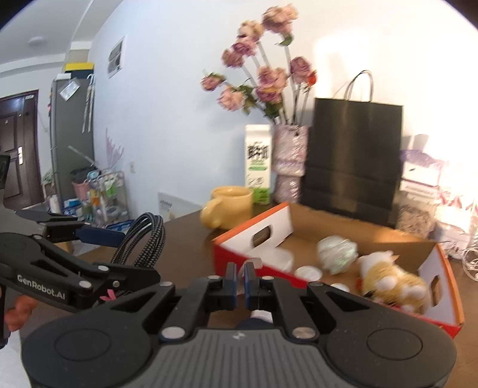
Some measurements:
### The milk carton at pixel (257, 135): how wide? Roughly is fine.
3 inches

### Can you tell me which is farther away, the black paper bag at pixel (352, 163) or the milk carton at pixel (257, 135)?
the milk carton

### Depth reading at the yellow mug at pixel (229, 208)? Roughly is fine.
19 inches

### How long is it, the milk carton at pixel (257, 135)? Roughly is fine.
9 inches

